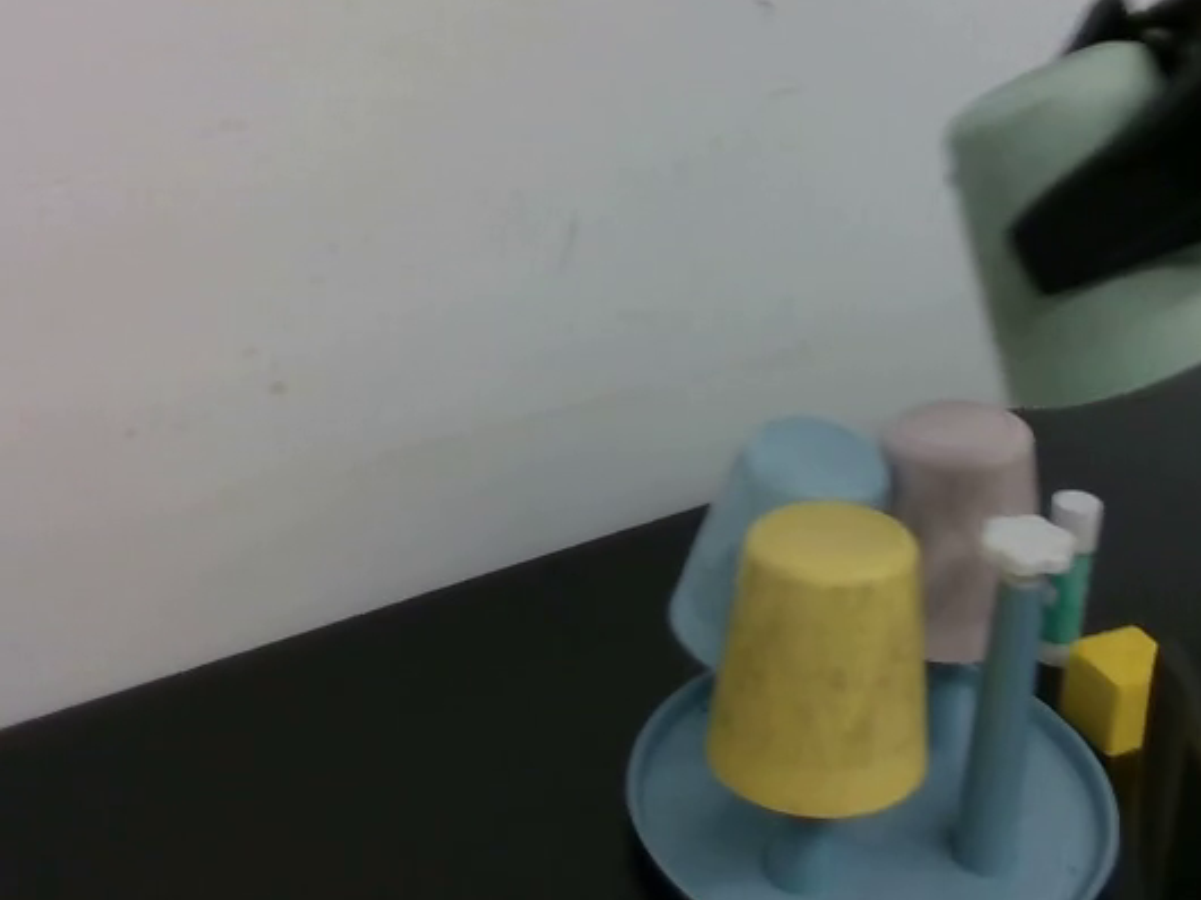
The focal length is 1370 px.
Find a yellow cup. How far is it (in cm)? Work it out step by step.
Position in the image: (819, 710)
Endpoints: (816, 502), (816, 817)
Span in the image = 817 - 502 = 315 px
True span ≈ 10.7 cm
Depth = focal length * true span / span in the image = 1370 * 10.7 / 315 = 46.5 cm
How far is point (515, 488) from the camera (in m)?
0.747
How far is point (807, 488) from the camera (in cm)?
51.7
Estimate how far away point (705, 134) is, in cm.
73.7
